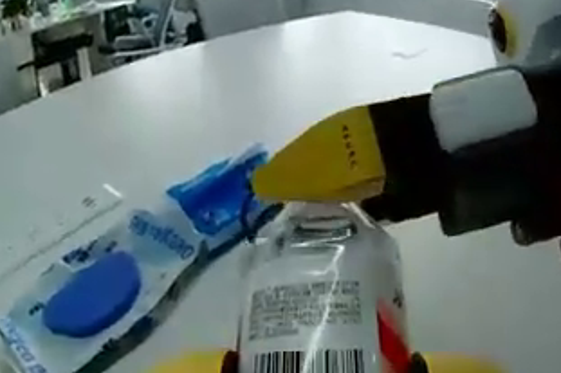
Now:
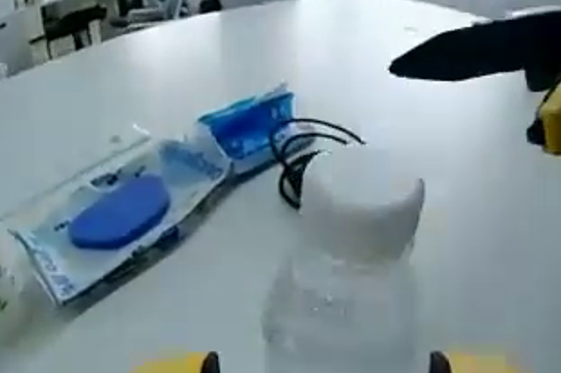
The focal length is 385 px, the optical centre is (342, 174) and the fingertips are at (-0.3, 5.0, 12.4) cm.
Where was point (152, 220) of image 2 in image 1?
[123, 306]
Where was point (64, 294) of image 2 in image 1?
out of view
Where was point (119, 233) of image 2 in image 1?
[92, 320]
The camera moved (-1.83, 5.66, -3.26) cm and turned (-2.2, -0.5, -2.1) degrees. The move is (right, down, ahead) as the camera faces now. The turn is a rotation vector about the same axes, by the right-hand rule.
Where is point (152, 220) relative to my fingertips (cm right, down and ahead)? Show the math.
Same point in image 1: (123, 306)
Lens distortion: too large to triangulate
Estimated depth: about 32.4 cm
Right of the camera: about -17.6 cm
Down from the camera: about 4.3 cm
Offset = (right, down, depth) - fingertips = (-17.6, 4.3, 32.4) - (-0.3, 5.0, 12.4) = (-17.3, -0.7, 20.0) cm
Would closing now pinch that exact spot? no
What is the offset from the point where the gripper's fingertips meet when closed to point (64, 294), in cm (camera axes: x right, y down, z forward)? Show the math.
Same point in image 1: out of view, so can't triangulate
Estimated depth: about 24.0 cm
Right of the camera: about -22.6 cm
Down from the camera: about 9.7 cm
Offset = (right, down, depth) - fingertips = (-22.6, 9.7, 24.0) - (-0.3, 5.0, 12.4) = (-22.3, 4.7, 11.6) cm
Would closing now pinch that exact spot? no
